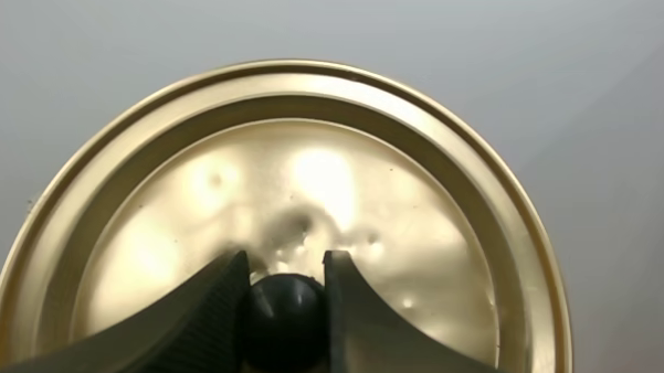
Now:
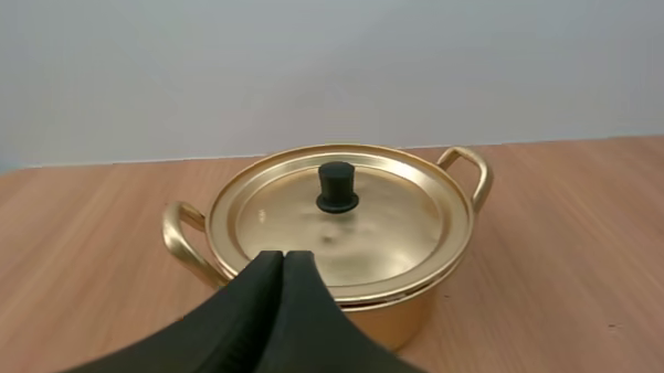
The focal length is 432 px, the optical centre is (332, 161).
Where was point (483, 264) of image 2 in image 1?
out of view
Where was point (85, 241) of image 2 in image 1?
out of view
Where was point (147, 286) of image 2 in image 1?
out of view
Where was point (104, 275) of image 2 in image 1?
out of view
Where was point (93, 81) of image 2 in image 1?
out of view
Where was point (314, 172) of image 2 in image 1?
out of view
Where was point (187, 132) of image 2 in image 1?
out of view
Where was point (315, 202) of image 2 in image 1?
out of view
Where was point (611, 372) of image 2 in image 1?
out of view
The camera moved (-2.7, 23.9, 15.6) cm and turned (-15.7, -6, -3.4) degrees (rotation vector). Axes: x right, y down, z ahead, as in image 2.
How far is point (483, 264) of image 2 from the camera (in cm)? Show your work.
In image 1: out of view, so can't triangulate
Estimated depth ≈ 33.2 cm
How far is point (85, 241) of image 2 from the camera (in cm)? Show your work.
In image 1: out of view, so can't triangulate
Estimated depth ≈ 37.0 cm
